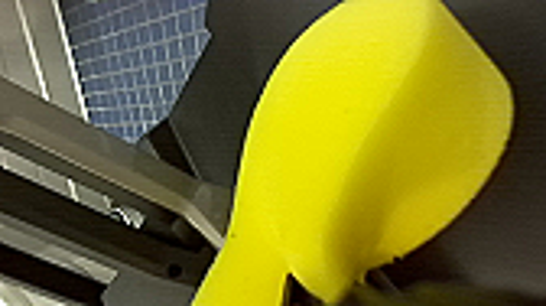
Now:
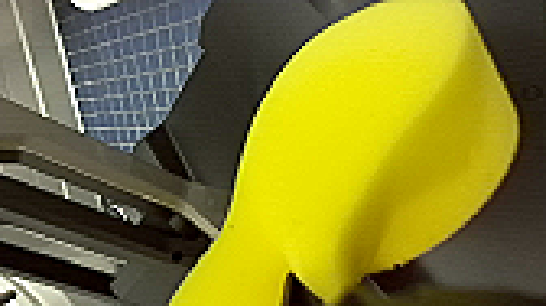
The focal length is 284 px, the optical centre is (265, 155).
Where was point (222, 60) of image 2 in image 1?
[229, 40]
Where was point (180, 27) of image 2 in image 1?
[187, 14]
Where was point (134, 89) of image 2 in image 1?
[141, 83]
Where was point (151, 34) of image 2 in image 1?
[156, 22]
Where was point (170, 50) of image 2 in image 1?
[177, 39]
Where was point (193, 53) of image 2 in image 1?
[199, 40]
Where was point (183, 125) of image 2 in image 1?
[187, 118]
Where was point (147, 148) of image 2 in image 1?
[148, 144]
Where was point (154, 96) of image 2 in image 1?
[160, 89]
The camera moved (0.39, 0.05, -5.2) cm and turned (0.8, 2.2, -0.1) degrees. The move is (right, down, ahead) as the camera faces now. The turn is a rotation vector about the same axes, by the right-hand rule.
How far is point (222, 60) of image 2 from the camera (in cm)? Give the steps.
Same point in image 1: (229, 40)
Lens distortion: small
Without the rotation = (229, 40) rotated by (-0.8, -2.2, 0.1) degrees = (218, 44)
Parallax in y = 44 − 60 = -16 px
Pixels from centre = 44 − 155 = -111 px
Depth = (focal length × move down − pixels from centre × move ahead) / parallax = (284 × 0.05 − (-111) × (-5.2)) / (-16) = (14.2 − 577.2) / (-16) = -563 / (-16) = 35.2 cm
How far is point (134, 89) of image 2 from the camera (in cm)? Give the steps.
Same point in image 1: (141, 83)
Lens distortion: small
Without the rotation = (141, 83) rotated by (-0.8, -2.2, 0.1) degrees = (128, 86)
Parallax in x = 128 − 134 = -6 px, too small to triangulate
Depth by eye ≈ 86.4 cm
